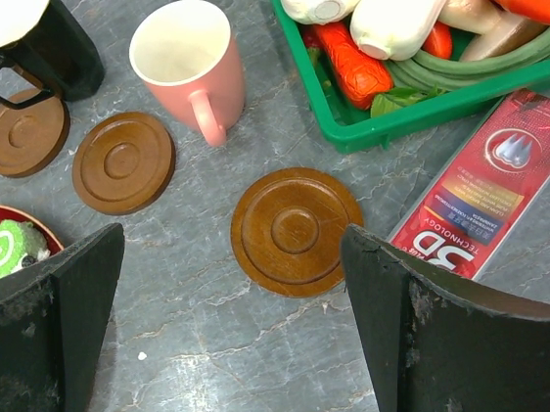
Query: Which vertical direction in the frame gets the black mug at (20, 22) over to the wooden coaster at (292, 217)?
Result: Down
Query: Down or up: in the picture, where is the pink mug at (185, 58) compared with the wooden coaster at (292, 217)?
Result: Up
Query: Imagine someone sliding the black mug at (20, 22) over to the wooden coaster at (292, 217). Right or left, in the image?
Result: Right
Query: To place the pink mug at (185, 58) at the horizontal centre of the image, should we move it left or right?
Result: Right
